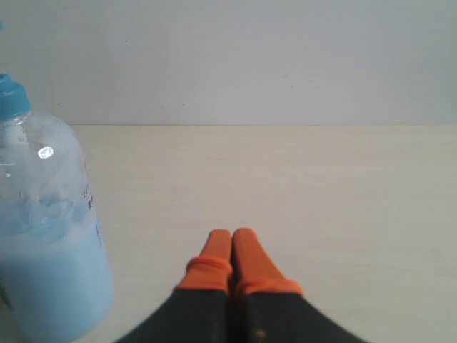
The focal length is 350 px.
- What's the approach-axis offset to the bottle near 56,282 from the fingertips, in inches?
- approximately 5.0 inches
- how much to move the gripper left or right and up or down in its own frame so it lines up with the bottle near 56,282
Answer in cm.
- left: 13.4 centimetres, then down: 11.5 centimetres
